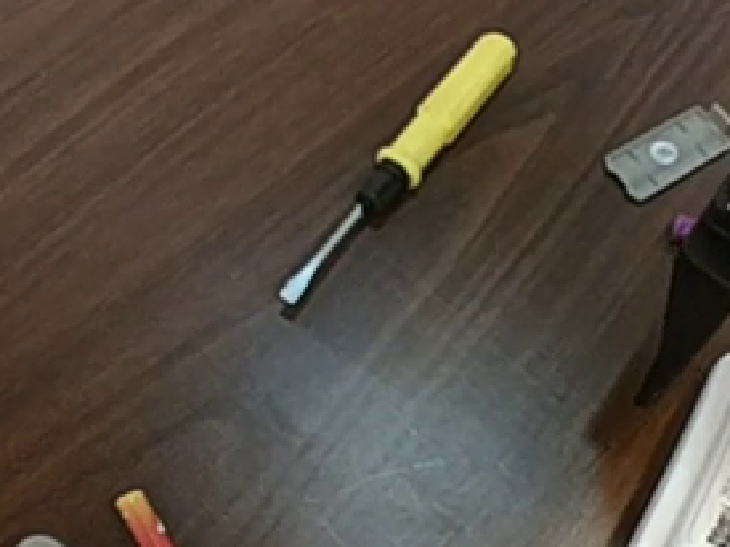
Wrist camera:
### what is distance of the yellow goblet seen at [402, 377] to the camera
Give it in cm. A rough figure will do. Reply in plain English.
I can't spot any yellow goblet.

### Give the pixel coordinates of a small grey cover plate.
[670, 147]

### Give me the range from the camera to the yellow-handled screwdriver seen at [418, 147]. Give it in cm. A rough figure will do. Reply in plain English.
34cm from the camera.

